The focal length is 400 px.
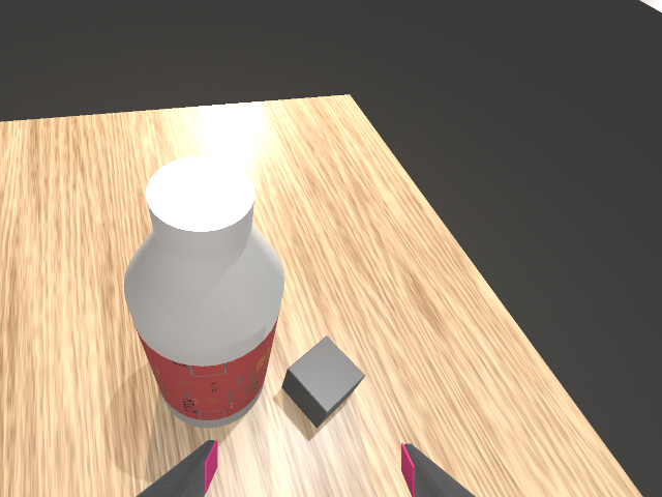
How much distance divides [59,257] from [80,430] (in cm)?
11.1

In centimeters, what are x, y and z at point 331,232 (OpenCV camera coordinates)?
(0.0, -1.2, 30.5)

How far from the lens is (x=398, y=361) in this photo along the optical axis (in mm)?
251

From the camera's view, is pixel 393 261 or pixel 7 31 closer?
pixel 393 261

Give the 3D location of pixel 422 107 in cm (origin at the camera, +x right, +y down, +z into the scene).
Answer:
(44.9, -69.9, 201.8)

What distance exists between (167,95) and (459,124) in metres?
1.358

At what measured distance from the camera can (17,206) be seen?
0.261 m

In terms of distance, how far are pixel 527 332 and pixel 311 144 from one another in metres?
1.184

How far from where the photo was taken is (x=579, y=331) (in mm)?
1349

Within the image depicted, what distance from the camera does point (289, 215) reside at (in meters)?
0.306

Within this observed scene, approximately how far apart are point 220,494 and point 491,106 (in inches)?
91.45

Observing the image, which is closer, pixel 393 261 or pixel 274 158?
pixel 393 261

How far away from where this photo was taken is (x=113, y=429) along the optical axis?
0.638 ft

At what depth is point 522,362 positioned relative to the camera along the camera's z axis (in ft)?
0.885

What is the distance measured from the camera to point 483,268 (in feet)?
4.701

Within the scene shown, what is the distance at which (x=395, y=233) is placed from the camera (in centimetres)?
31.8

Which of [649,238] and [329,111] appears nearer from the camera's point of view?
[329,111]
